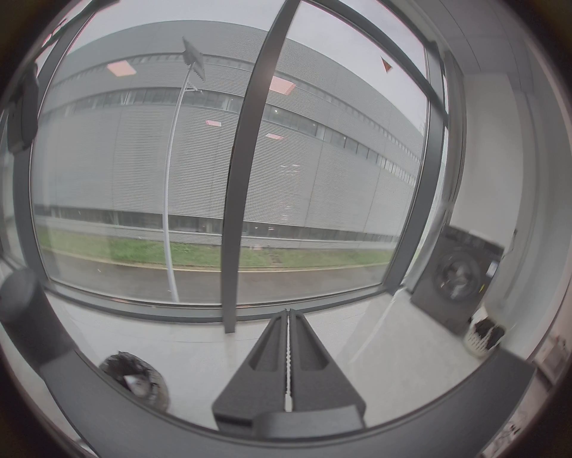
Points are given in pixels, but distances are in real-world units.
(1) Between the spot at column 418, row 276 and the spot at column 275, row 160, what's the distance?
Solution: Best guess: 71.5 in.
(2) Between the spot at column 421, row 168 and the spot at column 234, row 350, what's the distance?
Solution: Best guess: 75.6 in.
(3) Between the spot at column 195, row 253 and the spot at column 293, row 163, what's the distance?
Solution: Best guess: 25.2 in.
